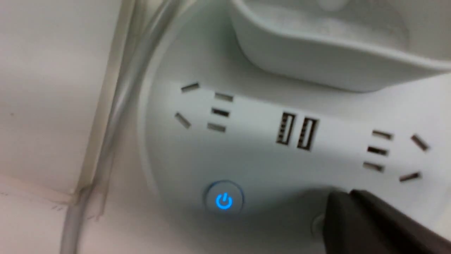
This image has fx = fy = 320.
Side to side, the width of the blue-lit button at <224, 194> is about 15 mm.
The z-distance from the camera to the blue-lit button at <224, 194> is 129 mm.
